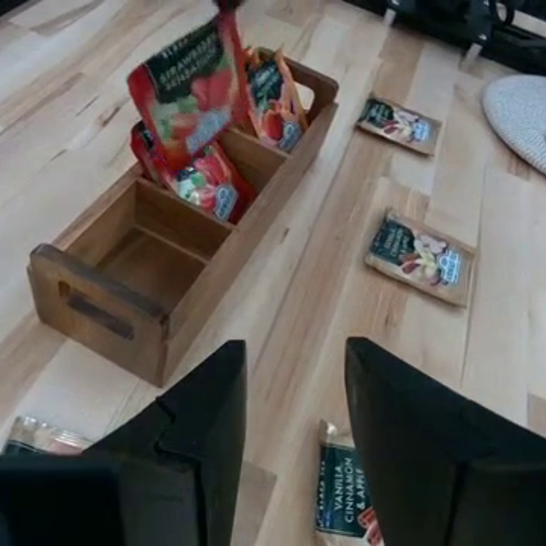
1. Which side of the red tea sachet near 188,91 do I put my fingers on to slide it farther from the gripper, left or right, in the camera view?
right
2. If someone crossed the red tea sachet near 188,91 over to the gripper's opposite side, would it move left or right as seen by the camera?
right
